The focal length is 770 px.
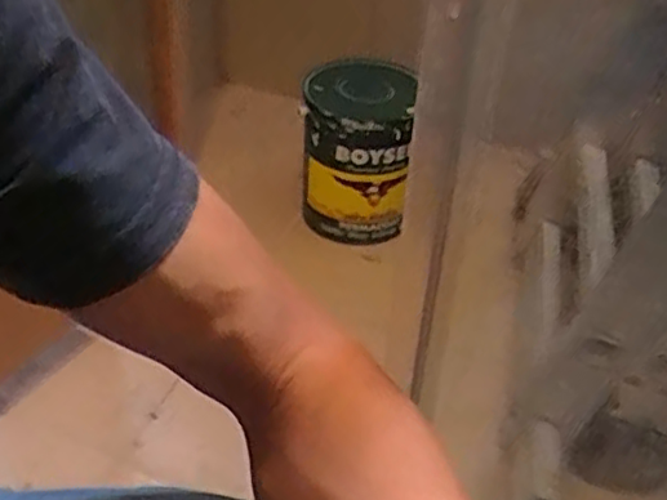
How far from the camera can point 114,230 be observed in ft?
0.819

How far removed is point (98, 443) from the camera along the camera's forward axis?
85.4 cm

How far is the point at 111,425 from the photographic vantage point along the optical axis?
0.857m

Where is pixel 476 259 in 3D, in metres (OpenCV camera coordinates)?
(0.201, 0.014, 1.084)

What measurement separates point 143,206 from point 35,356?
679 mm

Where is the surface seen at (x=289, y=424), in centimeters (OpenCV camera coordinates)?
(-1.6, 6.4, 27.9)

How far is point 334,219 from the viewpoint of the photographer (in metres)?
1.060

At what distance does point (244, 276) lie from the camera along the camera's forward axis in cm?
29.7

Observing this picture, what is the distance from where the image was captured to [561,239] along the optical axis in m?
0.897

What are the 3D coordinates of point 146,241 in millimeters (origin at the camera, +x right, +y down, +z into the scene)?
(-64, -3, 259)

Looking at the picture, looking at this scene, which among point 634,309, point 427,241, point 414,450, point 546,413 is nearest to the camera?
point 414,450

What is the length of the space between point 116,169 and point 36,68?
1.63 inches

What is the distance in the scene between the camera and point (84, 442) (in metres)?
0.855

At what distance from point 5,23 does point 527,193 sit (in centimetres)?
80.7

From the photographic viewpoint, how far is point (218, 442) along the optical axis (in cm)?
82.2

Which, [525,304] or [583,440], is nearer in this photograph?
[583,440]

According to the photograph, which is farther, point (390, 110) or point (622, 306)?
point (390, 110)

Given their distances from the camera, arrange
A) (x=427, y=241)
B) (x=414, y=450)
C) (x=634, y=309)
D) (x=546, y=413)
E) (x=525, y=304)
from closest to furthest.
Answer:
(x=414, y=450), (x=634, y=309), (x=546, y=413), (x=525, y=304), (x=427, y=241)

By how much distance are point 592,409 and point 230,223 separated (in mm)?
592

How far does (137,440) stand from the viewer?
0.841 meters

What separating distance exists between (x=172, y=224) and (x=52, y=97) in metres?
0.058

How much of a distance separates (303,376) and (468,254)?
837 mm
